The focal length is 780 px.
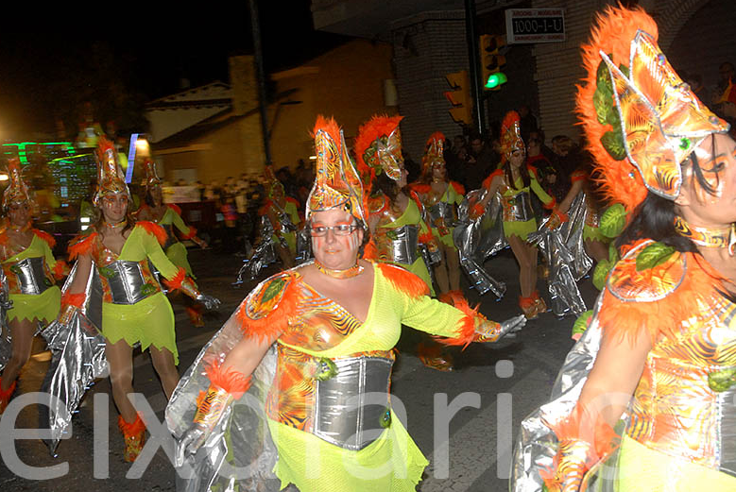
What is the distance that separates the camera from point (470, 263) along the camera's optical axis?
379 inches

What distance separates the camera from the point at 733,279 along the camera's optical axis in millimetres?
2242

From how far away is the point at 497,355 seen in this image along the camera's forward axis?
7.61m

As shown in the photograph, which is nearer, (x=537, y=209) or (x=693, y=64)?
(x=537, y=209)

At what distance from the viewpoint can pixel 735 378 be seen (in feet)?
7.05

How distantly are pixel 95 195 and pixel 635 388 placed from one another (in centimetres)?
476

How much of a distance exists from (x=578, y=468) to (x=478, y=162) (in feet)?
36.9

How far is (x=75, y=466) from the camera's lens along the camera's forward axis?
5.93 m

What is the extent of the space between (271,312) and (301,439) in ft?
1.78

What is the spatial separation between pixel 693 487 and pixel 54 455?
208 inches

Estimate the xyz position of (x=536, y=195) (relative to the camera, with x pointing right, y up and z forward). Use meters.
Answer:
(2.08, 0.63, 9.66)

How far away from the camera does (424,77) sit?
18.6m

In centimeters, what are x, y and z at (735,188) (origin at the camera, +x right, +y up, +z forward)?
(103, 16, 219)

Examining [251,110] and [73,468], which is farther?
[251,110]

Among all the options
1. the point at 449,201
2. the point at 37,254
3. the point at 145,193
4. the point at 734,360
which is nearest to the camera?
the point at 734,360

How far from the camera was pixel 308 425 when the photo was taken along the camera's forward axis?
10.6 ft

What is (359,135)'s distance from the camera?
24.5 ft

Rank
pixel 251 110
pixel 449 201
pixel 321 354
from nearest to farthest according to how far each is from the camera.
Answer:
pixel 321 354 → pixel 449 201 → pixel 251 110

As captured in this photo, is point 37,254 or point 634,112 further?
point 37,254

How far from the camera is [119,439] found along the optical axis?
21.3 ft

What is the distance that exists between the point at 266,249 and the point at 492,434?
948cm

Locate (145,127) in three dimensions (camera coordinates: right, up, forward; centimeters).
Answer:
(-1047, 559, 3704)

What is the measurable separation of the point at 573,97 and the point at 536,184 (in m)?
5.44
